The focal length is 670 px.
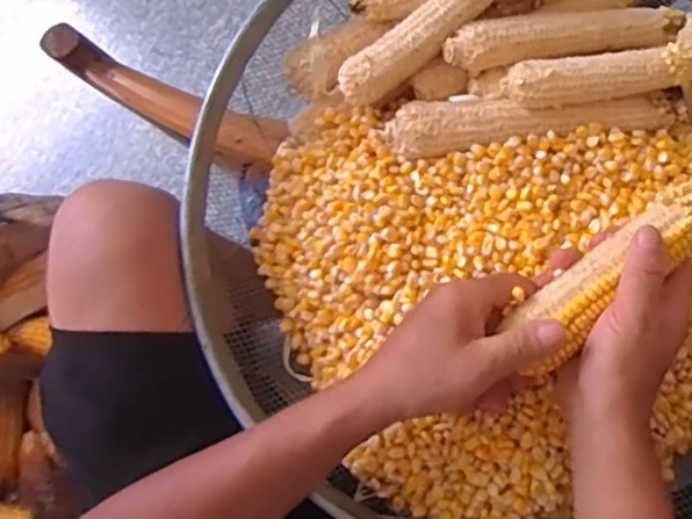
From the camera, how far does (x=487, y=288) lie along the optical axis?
0.423 meters

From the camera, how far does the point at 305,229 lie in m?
0.529

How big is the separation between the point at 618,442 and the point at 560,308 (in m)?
0.086

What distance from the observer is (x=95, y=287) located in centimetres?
47.5

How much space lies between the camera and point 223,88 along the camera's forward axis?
1.697 ft

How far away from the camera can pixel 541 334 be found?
0.397 meters

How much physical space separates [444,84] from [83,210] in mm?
277

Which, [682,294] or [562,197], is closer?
[682,294]

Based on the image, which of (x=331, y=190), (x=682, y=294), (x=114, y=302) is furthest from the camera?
(x=331, y=190)

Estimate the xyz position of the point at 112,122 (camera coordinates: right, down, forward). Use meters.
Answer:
(-0.337, -0.208, 1.040)

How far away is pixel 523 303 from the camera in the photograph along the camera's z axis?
433mm

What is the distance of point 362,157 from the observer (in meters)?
0.528

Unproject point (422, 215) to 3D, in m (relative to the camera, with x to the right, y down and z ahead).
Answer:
(0.061, -0.035, 0.512)

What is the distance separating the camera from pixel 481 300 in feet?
1.375

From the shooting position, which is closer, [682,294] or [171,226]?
[682,294]

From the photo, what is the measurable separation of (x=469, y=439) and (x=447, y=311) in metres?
0.111

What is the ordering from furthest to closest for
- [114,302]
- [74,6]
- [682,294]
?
1. [74,6]
2. [114,302]
3. [682,294]

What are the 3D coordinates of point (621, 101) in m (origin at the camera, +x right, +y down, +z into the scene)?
(0.212, -0.121, 0.475)

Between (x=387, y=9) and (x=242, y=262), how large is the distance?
237 millimetres

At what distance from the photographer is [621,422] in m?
0.387

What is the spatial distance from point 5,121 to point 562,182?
896mm

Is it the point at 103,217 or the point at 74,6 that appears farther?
the point at 74,6

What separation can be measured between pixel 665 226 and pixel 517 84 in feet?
0.483
